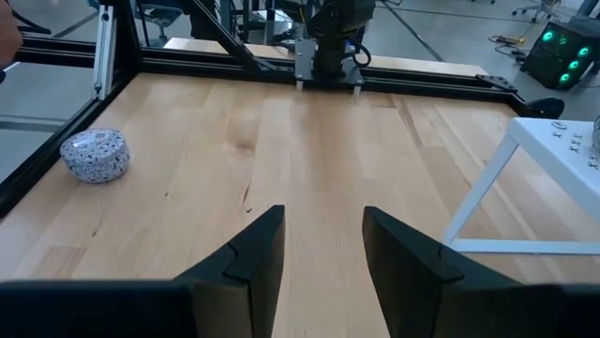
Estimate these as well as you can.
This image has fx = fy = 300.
Need depth of the patterned grey disc at column 94, row 154 from the camera. Measure in inches.
12.5
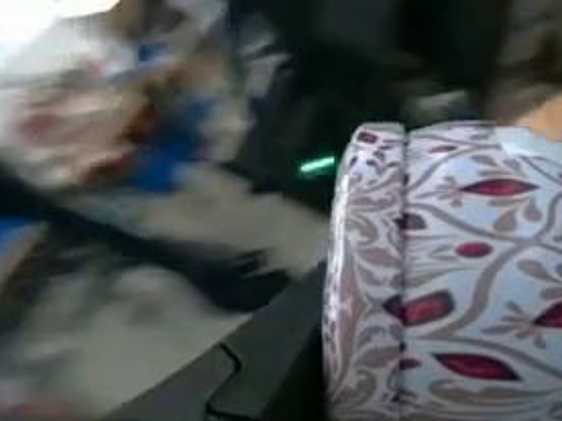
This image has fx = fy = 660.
Need depth of point column 294, row 336 from the camera. Measure in inches.
3.1
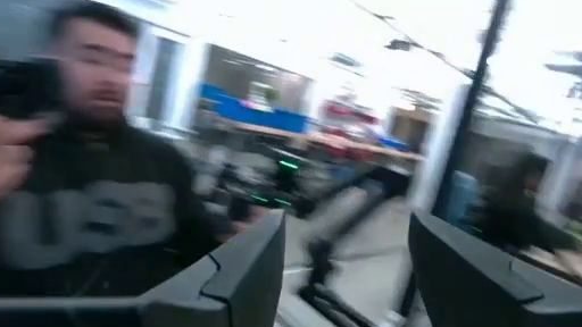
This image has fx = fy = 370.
Need depth of the person at column 80, row 211 from the camera. Measure in inches.
27.0
